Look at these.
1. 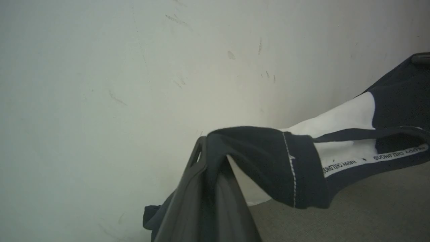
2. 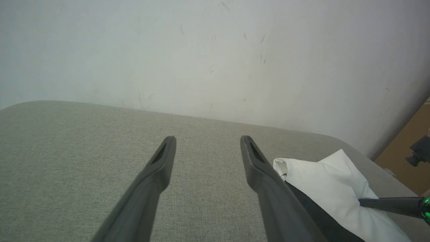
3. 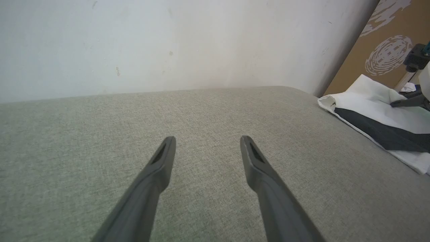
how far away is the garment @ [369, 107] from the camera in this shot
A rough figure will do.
35 centimetres
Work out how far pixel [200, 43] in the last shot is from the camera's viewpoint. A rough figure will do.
43 centimetres
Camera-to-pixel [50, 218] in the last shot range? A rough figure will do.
10 centimetres
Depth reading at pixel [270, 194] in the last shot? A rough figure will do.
7 centimetres
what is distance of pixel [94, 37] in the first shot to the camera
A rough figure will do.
20 centimetres
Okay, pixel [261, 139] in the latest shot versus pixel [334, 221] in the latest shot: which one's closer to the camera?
pixel [334, 221] in the latest shot
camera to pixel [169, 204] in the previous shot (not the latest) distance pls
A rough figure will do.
22 centimetres
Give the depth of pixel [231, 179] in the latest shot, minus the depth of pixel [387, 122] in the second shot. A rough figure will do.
-71 centimetres
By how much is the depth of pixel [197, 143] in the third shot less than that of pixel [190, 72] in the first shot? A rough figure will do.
6 centimetres
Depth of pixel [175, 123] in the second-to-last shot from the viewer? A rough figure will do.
42 centimetres
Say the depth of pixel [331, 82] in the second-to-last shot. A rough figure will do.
68 centimetres
